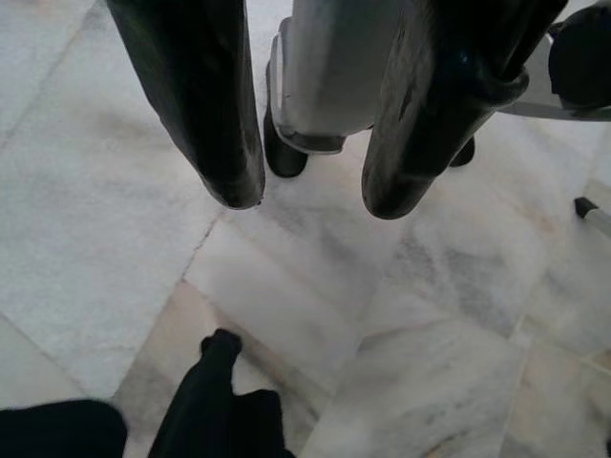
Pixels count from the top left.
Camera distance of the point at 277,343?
23.6 in
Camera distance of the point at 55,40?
21.9 in
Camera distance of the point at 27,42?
21.7 in
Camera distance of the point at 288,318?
23.7 in
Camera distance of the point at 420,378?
25.0 in
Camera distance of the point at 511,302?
25.8 in
